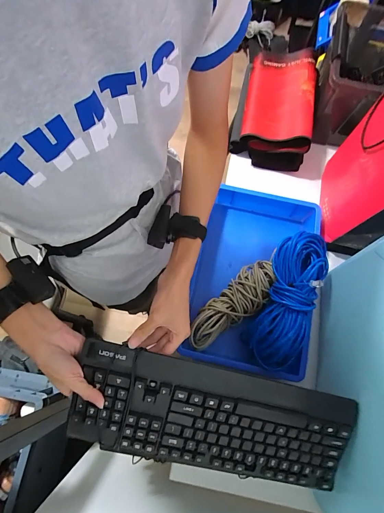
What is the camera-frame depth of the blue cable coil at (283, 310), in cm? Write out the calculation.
Edges: (310, 233), (267, 369)
Actual span parallel to the image plane ≈ 31.6 cm
Span in the image = √((310 - 267)² + (369 - 233)²) = 143 px
Focal length ≈ 270 px
Depth = focal length × actual span / span in the image = 270 × 31.6 / 143 = 59.7 cm
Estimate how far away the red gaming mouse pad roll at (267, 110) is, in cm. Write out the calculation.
Edges: (281, 54), (266, 170)
Actual span parallel to the image plane ≈ 33.9 cm
Span in the image = √((281 - 266)² + (170 - 54)²) = 117 px
Depth = focal length × actual span / span in the image = 270 × 33.9 / 117 = 78.2 cm
